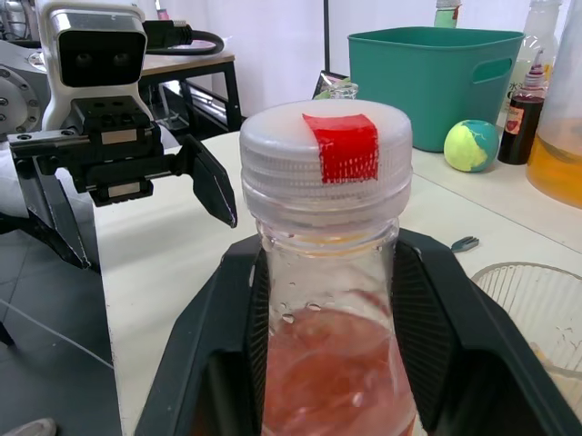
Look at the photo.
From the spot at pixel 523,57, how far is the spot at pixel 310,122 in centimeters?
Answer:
The distance is about 60.9 cm.
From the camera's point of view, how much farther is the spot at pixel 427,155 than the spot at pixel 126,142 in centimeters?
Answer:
I'd say 31.9 cm.
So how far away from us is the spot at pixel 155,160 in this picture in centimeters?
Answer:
The depth is 22.4 cm.
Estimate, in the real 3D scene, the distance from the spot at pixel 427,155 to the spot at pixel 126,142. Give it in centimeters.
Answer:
Roughly 44.0 cm in a straight line.
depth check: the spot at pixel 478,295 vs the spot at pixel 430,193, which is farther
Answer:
The spot at pixel 430,193 is further away.
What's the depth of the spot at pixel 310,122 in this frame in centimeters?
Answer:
About 7.4 cm from the camera.
